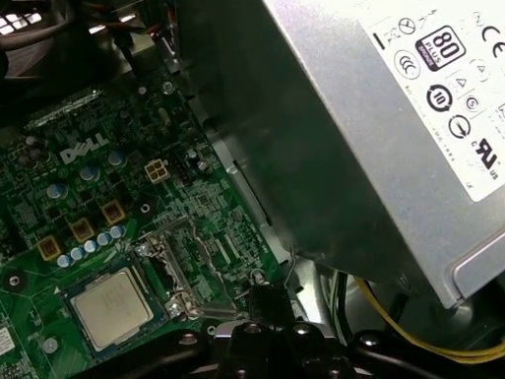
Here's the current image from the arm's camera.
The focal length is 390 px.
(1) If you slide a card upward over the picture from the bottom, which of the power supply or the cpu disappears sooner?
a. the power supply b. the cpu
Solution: b. the cpu
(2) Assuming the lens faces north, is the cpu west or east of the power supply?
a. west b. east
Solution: a. west
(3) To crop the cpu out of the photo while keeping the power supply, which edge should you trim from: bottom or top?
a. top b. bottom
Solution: b. bottom
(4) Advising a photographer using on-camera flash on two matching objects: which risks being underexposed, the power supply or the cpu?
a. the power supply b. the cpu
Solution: b. the cpu
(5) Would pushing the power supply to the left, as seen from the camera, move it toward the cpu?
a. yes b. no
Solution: a. yes
